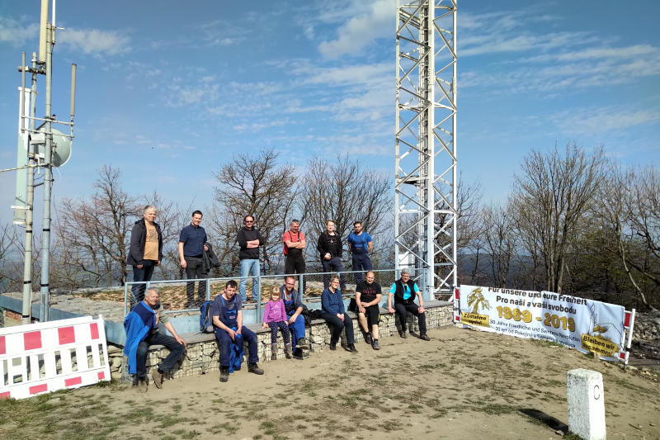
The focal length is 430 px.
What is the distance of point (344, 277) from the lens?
1041 centimetres

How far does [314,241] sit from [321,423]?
16.9 metres

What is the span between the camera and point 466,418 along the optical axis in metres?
5.46

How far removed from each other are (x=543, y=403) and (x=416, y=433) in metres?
2.56

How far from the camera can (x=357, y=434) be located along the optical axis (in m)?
4.80

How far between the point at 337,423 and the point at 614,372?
7045 mm

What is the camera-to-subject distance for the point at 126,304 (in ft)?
22.2

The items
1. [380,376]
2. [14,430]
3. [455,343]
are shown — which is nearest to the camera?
[14,430]

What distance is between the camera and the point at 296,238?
957cm

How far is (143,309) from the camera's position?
6410 mm

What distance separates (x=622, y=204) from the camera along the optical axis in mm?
20109

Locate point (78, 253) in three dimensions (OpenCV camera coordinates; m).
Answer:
(-10.84, 1.42, 18.62)

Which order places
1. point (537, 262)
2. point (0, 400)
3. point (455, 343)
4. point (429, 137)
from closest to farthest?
1. point (0, 400)
2. point (455, 343)
3. point (429, 137)
4. point (537, 262)

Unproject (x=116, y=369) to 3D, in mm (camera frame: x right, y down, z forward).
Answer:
(-3416, 2392, 6914)

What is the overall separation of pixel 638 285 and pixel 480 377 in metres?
18.1

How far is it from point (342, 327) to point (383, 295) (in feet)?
11.1

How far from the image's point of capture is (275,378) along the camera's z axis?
22.7 ft

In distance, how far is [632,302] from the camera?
21.2 m

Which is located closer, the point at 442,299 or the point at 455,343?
the point at 455,343

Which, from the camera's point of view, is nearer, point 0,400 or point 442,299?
point 0,400

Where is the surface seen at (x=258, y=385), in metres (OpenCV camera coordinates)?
(-1.08, 2.51, 6.56)

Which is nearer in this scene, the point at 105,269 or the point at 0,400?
the point at 0,400

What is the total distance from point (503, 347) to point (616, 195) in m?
14.5
